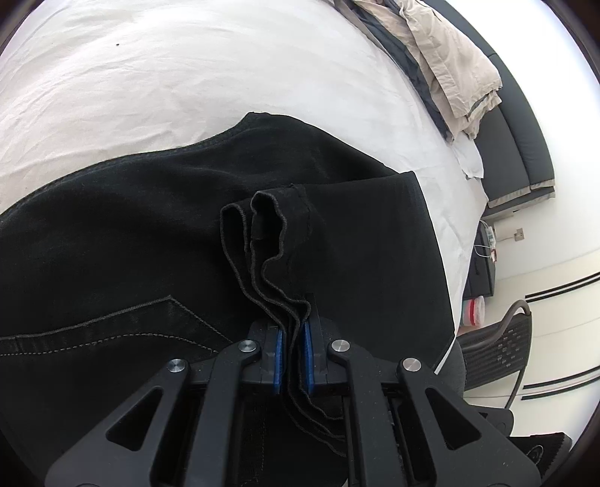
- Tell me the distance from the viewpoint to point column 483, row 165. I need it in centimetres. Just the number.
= 112.4
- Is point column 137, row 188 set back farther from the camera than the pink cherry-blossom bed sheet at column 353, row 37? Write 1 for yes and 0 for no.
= Not in the image
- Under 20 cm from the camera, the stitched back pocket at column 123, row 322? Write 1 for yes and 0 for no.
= 1
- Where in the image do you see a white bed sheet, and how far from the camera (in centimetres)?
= column 187, row 86, 13.8 cm
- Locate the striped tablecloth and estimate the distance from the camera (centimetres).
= Not visible
